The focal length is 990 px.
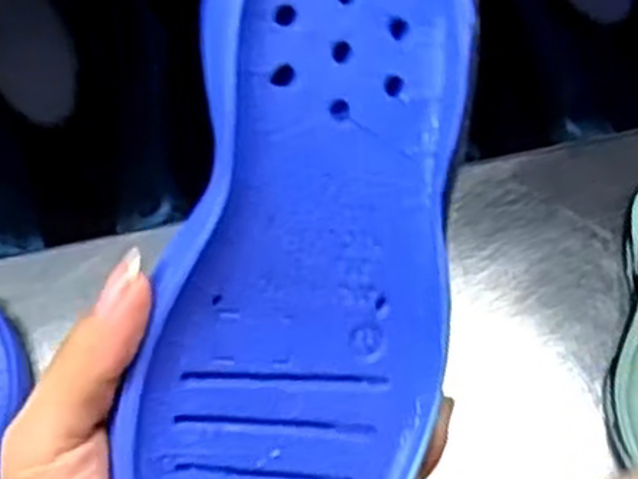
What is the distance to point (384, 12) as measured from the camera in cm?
26.9

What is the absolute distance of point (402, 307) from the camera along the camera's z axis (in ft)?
0.890

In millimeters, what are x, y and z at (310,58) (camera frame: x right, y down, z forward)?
(-2, -48, 262)

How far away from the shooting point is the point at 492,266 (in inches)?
22.15

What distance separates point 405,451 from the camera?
10.62 inches

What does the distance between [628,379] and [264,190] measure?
314 mm

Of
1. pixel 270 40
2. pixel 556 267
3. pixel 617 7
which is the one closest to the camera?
pixel 270 40

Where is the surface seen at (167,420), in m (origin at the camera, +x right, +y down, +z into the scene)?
(-0.038, 0.046, 0.255)

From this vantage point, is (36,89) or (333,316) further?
(36,89)

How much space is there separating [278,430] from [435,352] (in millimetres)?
47

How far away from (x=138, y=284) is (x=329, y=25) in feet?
0.278

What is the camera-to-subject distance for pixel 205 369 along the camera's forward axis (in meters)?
0.259

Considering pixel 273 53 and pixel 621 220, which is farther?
pixel 621 220

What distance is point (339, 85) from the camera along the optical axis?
265 millimetres

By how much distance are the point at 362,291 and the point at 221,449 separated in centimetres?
5.6

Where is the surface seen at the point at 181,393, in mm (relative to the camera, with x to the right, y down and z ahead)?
(-35, 40, 257)

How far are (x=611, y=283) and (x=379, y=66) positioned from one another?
32.9 centimetres

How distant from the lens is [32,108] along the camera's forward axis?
681mm

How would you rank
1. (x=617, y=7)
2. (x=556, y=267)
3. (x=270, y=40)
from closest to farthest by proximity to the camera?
(x=270, y=40), (x=556, y=267), (x=617, y=7)

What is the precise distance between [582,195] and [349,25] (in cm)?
35.0

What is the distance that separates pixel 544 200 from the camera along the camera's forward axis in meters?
0.579

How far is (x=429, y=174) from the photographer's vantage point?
268 mm
